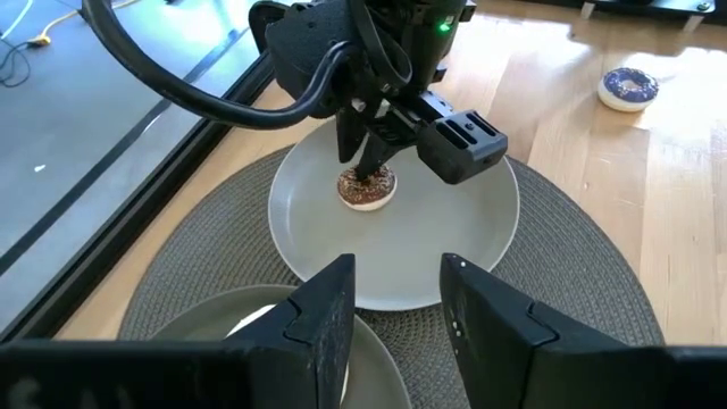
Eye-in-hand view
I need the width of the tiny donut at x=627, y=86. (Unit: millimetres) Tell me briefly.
47 millimeters
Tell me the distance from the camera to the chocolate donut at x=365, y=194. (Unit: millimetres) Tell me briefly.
It's about 296 millimeters away.
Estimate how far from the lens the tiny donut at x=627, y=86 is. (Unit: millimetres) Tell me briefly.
The tiny donut at x=627, y=86 sits about 343 millimeters away.
